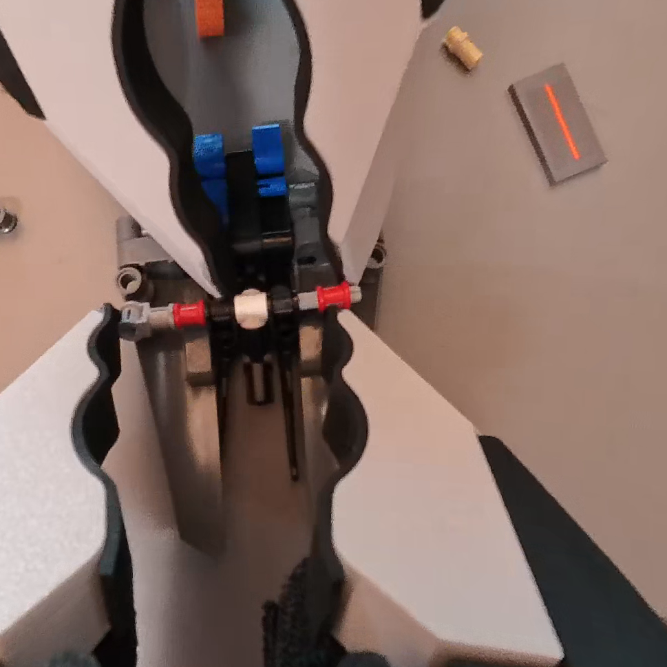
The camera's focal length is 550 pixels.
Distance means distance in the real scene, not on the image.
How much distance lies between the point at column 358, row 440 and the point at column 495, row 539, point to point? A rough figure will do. 3 centimetres.
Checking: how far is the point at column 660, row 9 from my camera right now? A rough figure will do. 19 centimetres.
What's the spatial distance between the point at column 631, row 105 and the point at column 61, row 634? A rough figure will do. 20 centimetres.
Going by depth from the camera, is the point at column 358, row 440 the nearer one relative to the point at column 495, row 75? Yes.
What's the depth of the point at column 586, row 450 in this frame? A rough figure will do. 18 centimetres.
